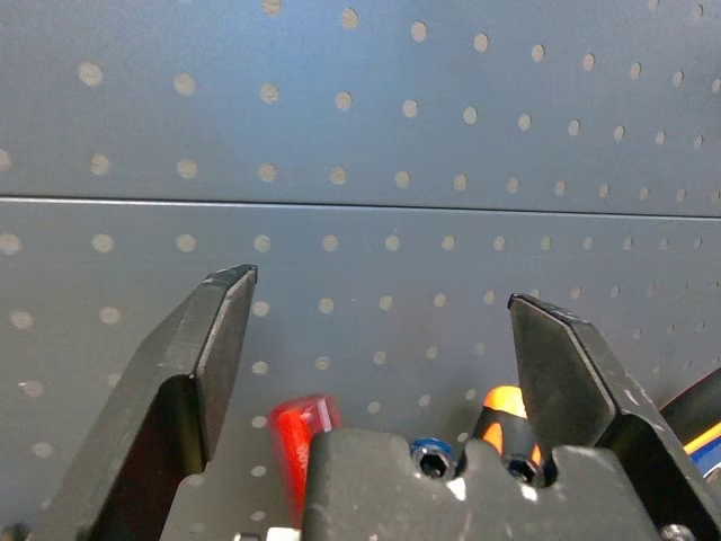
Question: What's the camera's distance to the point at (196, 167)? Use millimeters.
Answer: 148 mm

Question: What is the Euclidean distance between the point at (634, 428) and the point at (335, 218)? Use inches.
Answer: 4.6 in

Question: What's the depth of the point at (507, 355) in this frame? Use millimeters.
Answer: 208 mm

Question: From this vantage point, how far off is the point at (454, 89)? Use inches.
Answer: 6.5 in

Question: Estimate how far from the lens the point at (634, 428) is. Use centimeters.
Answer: 7.6 cm

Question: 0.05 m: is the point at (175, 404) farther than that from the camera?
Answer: Yes

